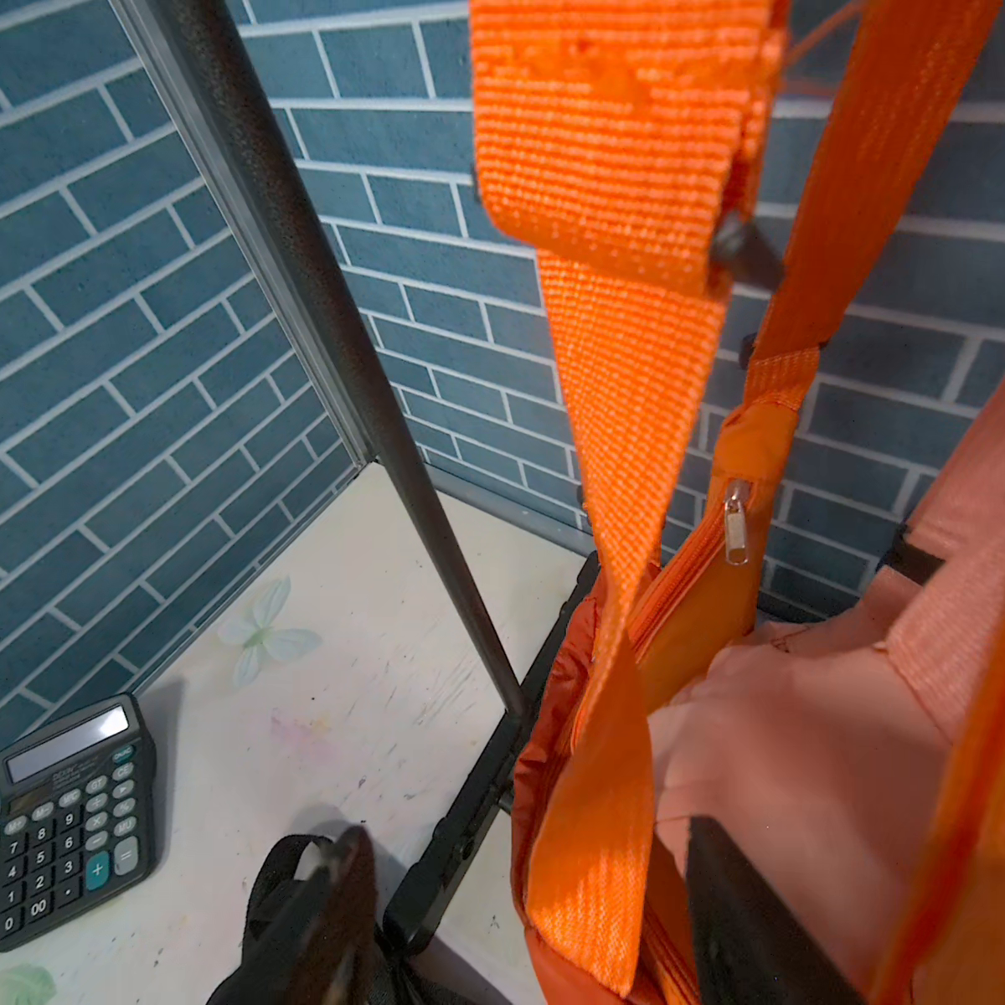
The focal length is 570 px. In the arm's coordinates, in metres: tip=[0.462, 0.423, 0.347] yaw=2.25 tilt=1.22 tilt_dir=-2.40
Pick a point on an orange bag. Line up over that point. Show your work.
Orange bag: pixel (621, 95)
Going straight down, the gripper lands at: (578, 958)
Gap right in the picture ≈ 0.027 m
Gap up in the picture ≈ 0.050 m
Picture right, in the arm's axes = (cos(yaw), sin(yaw)) = (cos(2.25), sin(2.25)) = (-0.628, 0.778)
Picture up, in the arm's axes = (-sin(yaw), cos(yaw)) = (-0.778, -0.628)
Move = gap right × picture right + gap up × picture up = 0.027 × (-0.628, 0.778) + 0.050 × (-0.778, -0.628) = (-0.056, -0.010) m
Goal = tip + move = (0.462, 0.423) + (-0.056, -0.010) = (0.406, 0.413) m
Length of the move = √((-0.056)² + (-0.010)²) = 0.057 m
Already lined up (within 0.02 m)? 0.057 ≥ 0.02, so no
